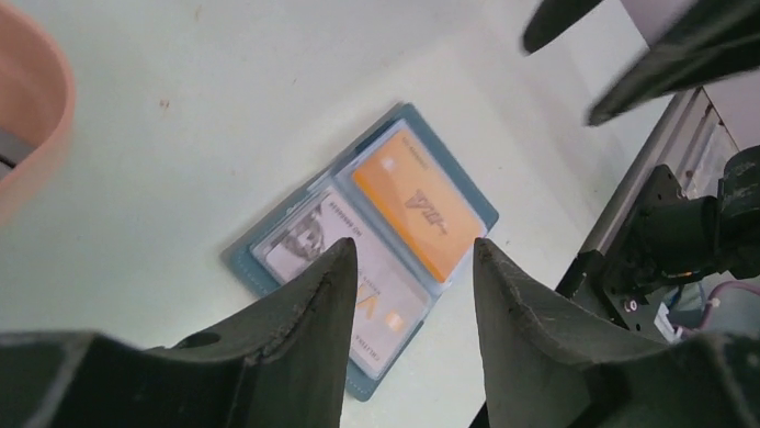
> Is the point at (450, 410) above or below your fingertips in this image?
Below
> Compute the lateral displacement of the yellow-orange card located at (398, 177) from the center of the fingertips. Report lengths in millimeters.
Left 10mm
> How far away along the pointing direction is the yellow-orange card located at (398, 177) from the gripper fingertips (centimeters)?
Roughly 10.7cm
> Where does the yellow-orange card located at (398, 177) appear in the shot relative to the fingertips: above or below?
Above
